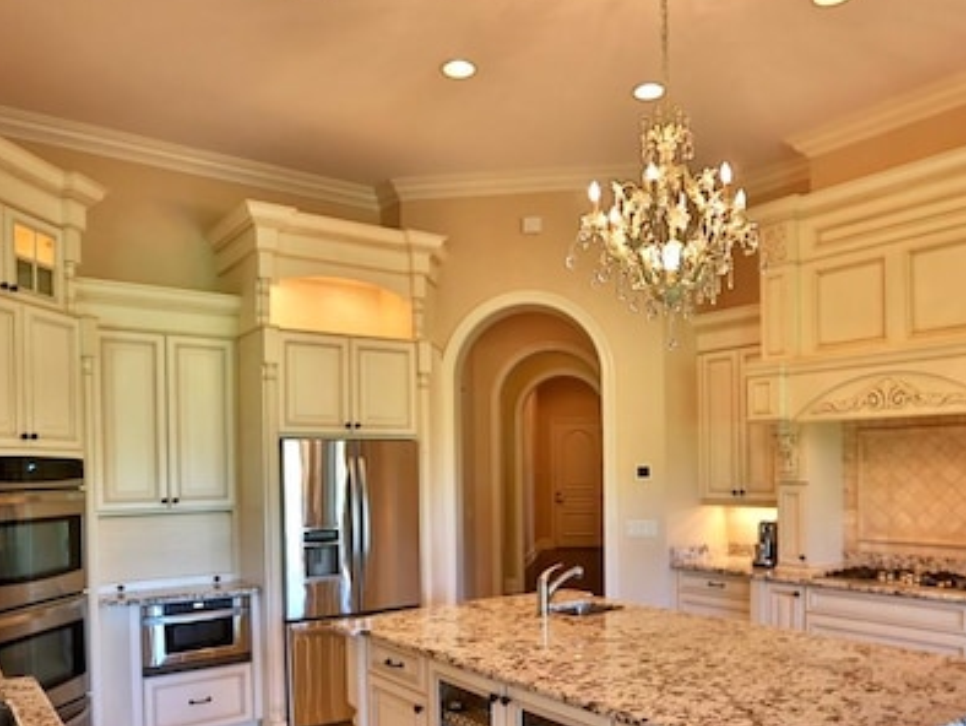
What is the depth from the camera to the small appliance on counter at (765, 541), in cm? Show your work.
Edge pixels: (770, 520), (764, 569)
Physical size across the view ≈ 29.5 cm
Size in the image = sqrt((770 - 764)^2 + (569 - 520)^2) = 49 px
Focal length ≈ 820 px
Distance from the camera = focal length * physical size / size in the image = 820 * 29.5 / 49 = 493.7 cm
